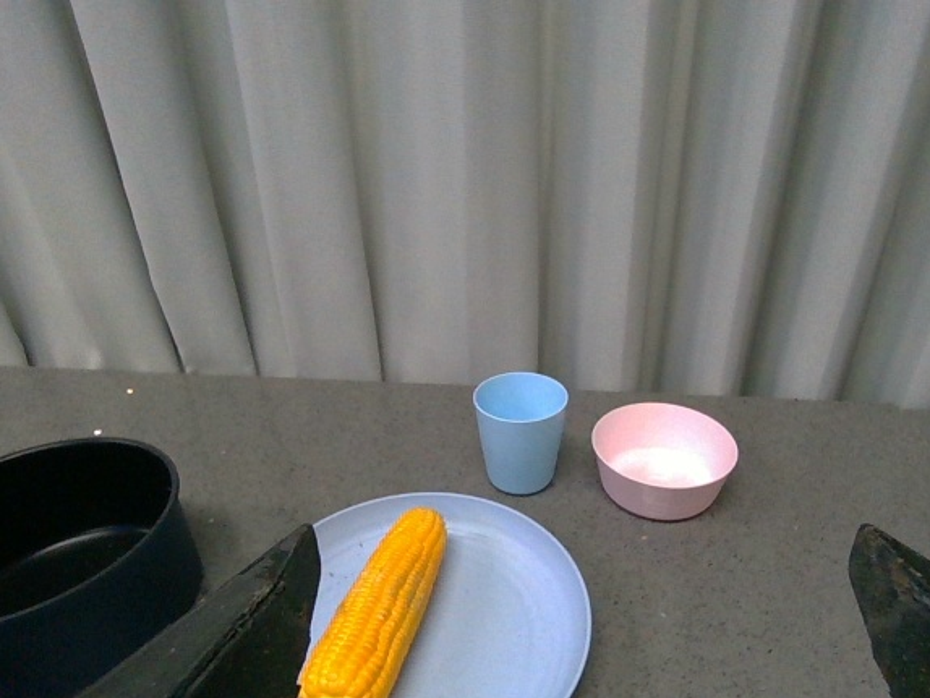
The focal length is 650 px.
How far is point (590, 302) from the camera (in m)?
0.666
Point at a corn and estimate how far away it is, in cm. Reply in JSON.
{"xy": [350, 672], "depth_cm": 34.3}
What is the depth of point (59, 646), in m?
0.357
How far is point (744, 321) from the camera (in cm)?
66.3
